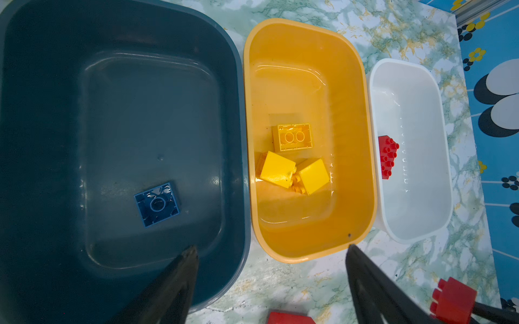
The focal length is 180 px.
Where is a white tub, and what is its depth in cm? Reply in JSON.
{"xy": [415, 193], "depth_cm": 33.3}
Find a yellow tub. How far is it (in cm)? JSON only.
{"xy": [305, 77], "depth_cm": 27.8}
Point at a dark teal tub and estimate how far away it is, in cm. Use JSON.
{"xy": [123, 103], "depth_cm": 19.2}
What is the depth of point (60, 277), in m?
0.149
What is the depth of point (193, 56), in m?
0.211
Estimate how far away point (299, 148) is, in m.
0.237
